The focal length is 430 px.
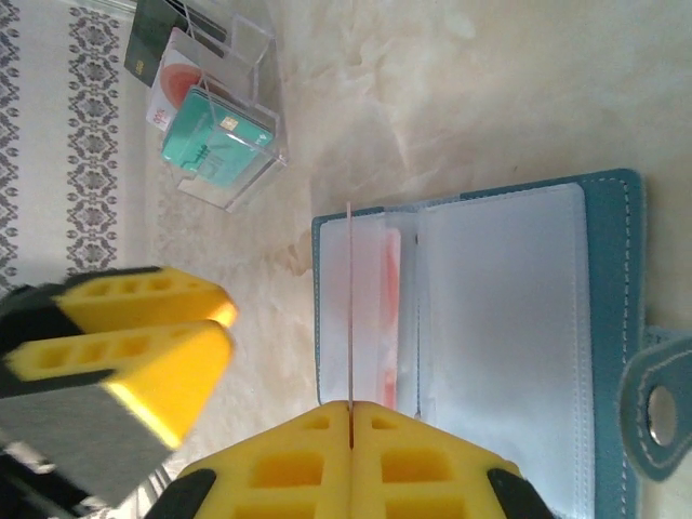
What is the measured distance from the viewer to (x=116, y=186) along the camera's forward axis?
0.711m

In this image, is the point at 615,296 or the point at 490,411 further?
the point at 490,411

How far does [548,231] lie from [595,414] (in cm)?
5.1

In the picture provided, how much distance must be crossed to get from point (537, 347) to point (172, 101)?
0.278 meters

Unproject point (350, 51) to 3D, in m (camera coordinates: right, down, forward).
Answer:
(0.002, -0.110, 0.218)

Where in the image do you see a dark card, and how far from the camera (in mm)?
(146, 43), 295 mm

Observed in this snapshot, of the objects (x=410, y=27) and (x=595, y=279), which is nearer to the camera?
(x=595, y=279)

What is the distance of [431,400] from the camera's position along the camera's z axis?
155 mm

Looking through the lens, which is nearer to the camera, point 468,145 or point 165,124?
point 468,145

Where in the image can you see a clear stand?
[254, 162]

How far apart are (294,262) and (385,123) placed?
0.354ft

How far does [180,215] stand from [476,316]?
43.5 centimetres

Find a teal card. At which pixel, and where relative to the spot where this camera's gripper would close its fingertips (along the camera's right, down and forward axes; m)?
(211, 146), offset (-0.094, -0.116, 0.199)

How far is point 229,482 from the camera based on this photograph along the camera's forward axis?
60 mm

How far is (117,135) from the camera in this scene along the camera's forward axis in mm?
713

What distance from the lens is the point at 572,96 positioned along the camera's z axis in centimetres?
12.6

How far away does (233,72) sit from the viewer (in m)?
0.271

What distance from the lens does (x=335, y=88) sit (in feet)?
0.753

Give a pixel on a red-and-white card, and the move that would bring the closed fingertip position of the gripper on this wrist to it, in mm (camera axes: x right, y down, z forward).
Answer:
[178,81], offset (-108, -153, 179)

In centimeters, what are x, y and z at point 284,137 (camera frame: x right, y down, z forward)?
(-4.0, -8.2, 27.5)

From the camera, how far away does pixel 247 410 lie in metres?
0.328
